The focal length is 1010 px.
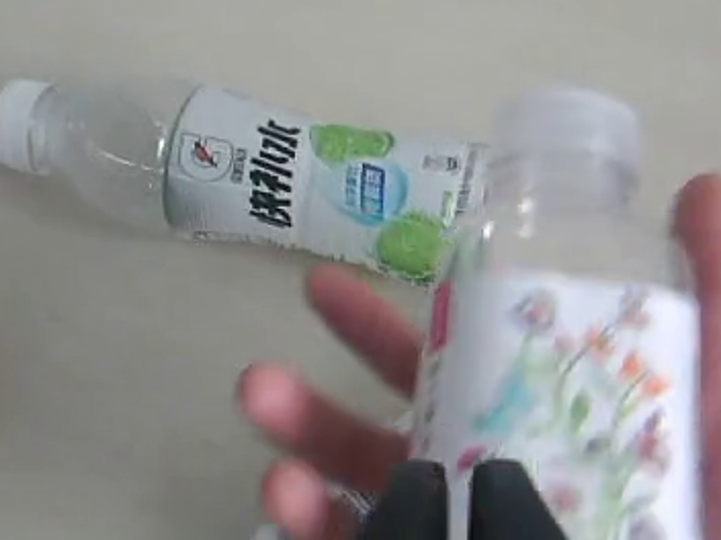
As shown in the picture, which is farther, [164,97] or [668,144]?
[668,144]

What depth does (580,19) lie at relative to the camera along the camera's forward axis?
0.535m

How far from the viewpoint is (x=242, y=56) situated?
52.6 cm

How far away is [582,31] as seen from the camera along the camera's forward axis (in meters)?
0.532

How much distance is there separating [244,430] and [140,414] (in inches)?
1.78

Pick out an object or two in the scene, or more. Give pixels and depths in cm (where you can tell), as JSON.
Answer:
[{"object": "floral fruit-label bottle", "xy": [580, 379]}, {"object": "green-white bottle", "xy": [275, 172], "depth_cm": 42.7}]

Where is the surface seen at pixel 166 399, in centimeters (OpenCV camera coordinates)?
(-8.3, 5.6, 44.9)

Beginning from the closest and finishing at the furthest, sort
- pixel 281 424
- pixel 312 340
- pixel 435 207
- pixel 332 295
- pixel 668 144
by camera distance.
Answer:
1. pixel 281 424
2. pixel 332 295
3. pixel 435 207
4. pixel 312 340
5. pixel 668 144

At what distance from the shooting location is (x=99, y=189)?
0.455 metres

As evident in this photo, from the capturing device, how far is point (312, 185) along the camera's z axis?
16.74 inches

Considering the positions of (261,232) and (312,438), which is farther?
(261,232)

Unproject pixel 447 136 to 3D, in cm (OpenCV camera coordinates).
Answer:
(4.4, -6.8, 50.5)

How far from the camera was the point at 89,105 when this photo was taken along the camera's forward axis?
451 millimetres

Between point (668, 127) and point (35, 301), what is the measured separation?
0.317 metres

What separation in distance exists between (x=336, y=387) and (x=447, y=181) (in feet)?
0.348

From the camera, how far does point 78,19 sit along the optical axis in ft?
1.757

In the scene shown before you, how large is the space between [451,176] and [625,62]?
0.536 ft

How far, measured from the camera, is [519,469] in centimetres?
11.3
